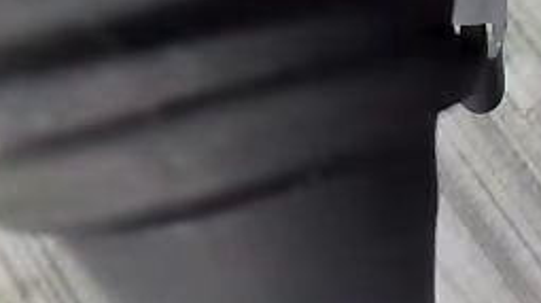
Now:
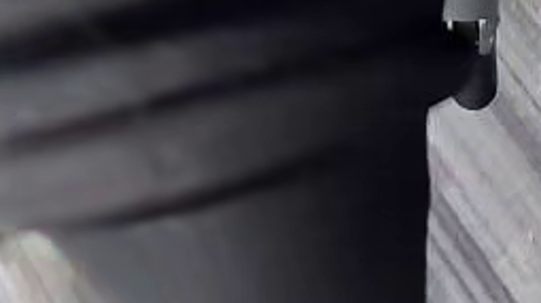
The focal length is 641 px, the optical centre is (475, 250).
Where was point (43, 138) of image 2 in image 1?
on the gripper
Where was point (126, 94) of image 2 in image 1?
on the gripper
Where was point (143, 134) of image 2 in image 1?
on the gripper
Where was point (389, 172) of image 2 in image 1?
on the gripper
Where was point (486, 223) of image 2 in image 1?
out of view
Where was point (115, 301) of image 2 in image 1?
on the gripper
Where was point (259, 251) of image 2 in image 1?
on the gripper
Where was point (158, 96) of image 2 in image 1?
on the gripper
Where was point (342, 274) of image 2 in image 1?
on the gripper
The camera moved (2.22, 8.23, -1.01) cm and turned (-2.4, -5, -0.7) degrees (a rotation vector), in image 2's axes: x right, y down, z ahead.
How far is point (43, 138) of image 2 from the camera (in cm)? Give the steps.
Same point in image 1: it moves with the camera, so can't triangulate
Depth ≈ 5.0 cm
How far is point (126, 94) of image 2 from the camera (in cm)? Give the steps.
Same point in image 1: it moves with the camera, so can't triangulate
Depth ≈ 4.8 cm
